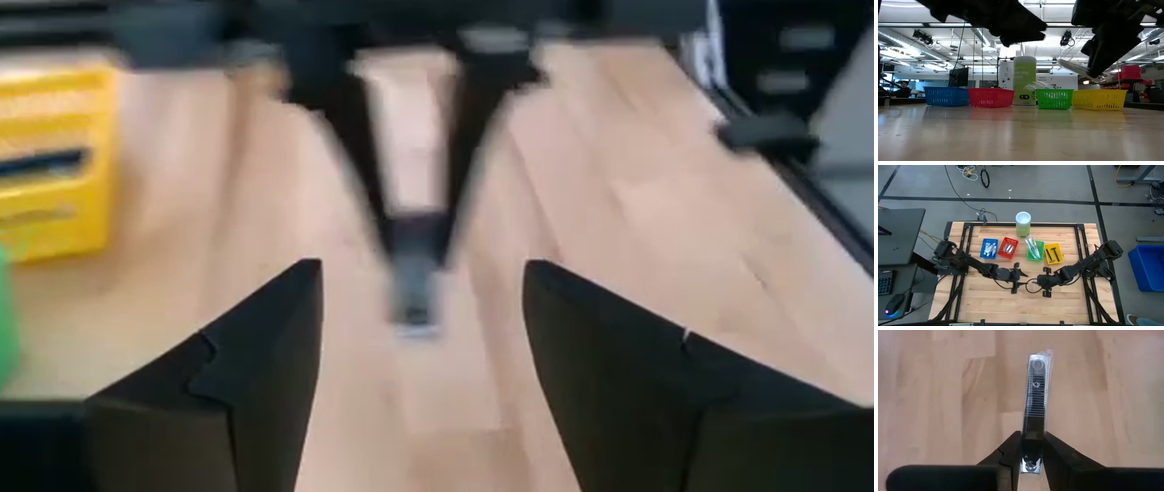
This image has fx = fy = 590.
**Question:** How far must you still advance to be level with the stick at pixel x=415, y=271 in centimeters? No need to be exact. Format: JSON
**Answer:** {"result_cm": 8}

